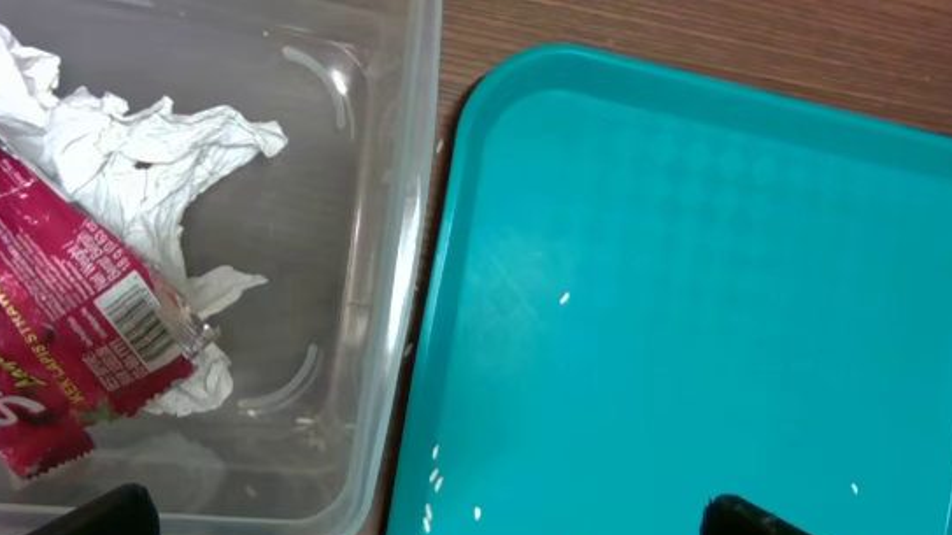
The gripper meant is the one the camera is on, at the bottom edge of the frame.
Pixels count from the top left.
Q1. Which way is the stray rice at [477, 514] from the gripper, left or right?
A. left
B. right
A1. B.

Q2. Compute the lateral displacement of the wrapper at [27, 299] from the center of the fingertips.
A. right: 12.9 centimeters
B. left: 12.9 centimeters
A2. B.

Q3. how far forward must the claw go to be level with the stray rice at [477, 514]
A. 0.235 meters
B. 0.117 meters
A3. B.

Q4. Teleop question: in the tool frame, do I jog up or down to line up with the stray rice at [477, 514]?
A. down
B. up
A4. A.

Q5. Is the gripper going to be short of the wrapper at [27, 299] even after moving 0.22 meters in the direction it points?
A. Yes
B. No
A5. B.

